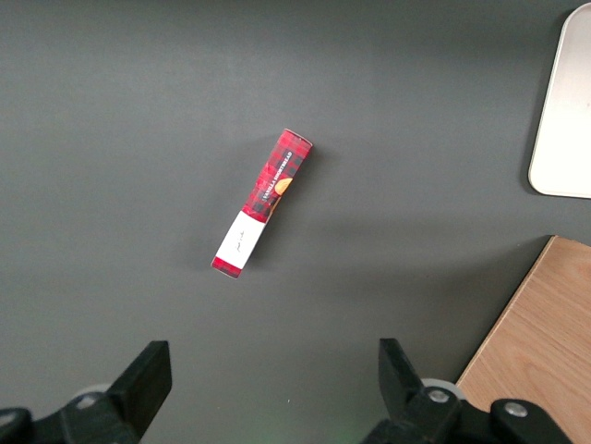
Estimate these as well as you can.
Find the distance between pixel 293,80 and the camera. Measure in centimeters.
Approximately 51.9 cm.

Any idea how far pixel 506,360 is from pixel 21,342? Measure in centimeters.
They're about 80.9 cm apart.

Distance between pixel 436,176 and pixel 330,137 please
Measure in centimeters.
Roughly 17.7 cm in a straight line.

How far from the camera would you say pixel 191,338 is? Measure in centimeters.
Depth: 62.0 cm.

Pixel 330,137 is less than 37 cm from camera, true?
nope

